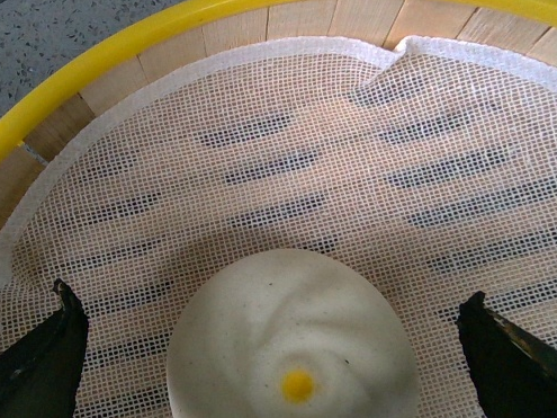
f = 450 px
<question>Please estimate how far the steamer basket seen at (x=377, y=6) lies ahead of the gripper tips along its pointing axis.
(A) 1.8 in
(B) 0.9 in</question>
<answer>(A) 1.8 in</answer>
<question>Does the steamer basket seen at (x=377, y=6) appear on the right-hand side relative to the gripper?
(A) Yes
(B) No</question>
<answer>(A) Yes</answer>
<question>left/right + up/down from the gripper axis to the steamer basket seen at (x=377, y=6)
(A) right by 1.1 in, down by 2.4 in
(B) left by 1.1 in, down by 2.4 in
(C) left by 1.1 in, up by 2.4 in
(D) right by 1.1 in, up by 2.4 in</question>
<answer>(D) right by 1.1 in, up by 2.4 in</answer>
